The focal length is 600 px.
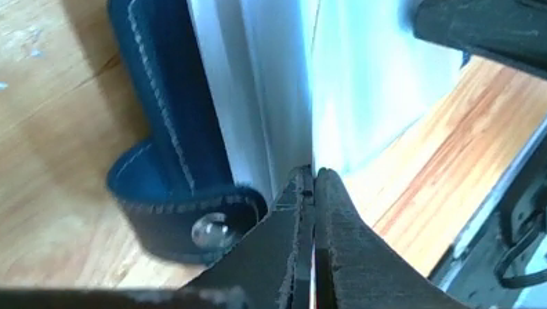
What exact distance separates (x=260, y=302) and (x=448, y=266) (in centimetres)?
28.0

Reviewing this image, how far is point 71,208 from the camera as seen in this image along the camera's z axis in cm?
15.5

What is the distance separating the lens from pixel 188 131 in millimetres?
162

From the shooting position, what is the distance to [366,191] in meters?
0.251

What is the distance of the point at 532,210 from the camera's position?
14.78 inches

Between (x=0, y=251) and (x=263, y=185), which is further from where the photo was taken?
(x=263, y=185)

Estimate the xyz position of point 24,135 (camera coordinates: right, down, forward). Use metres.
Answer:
(-0.057, -0.004, 0.141)

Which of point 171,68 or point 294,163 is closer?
point 171,68

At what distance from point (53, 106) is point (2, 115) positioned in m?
0.012

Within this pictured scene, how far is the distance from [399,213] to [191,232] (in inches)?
5.92

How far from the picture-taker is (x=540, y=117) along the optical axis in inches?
14.69

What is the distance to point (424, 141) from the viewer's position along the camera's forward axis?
27.4 cm

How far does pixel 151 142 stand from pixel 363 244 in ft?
0.276

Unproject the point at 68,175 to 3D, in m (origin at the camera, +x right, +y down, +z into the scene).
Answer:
(-0.050, 0.005, 0.152)

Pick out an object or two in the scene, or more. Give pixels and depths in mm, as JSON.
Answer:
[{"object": "navy card holder", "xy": [154, 33], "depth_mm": 149}]

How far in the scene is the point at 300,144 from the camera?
19.2 cm

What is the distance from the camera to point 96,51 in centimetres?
14.7

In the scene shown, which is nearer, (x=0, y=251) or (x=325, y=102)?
(x=0, y=251)
